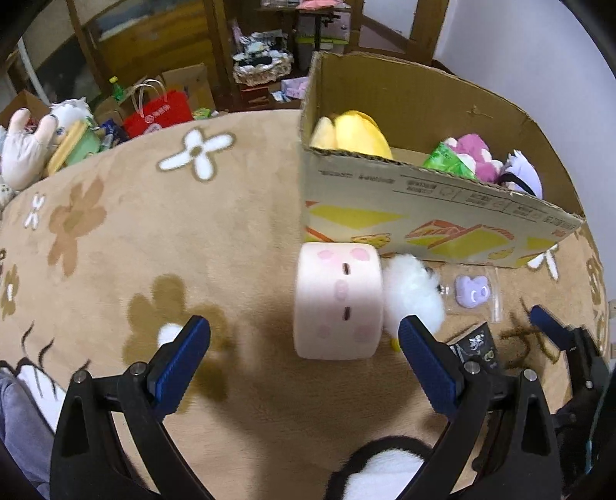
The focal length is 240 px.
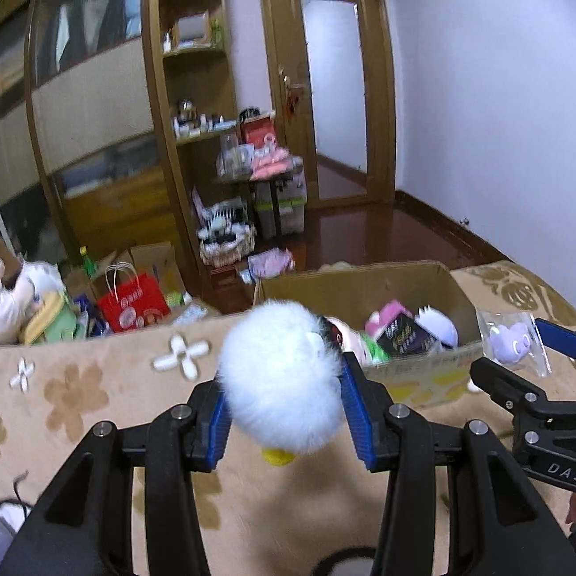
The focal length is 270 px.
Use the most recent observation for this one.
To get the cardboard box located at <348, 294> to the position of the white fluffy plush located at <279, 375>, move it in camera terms 8.0 cm to the left, 2.1 cm down and 26.4 cm back.
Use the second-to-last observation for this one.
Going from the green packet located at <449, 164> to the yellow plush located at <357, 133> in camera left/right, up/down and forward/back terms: 7.5 cm to the left, 1.0 cm up and 0.9 cm back.
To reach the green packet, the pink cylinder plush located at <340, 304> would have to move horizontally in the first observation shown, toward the right.
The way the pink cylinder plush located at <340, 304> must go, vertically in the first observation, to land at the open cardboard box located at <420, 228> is up.
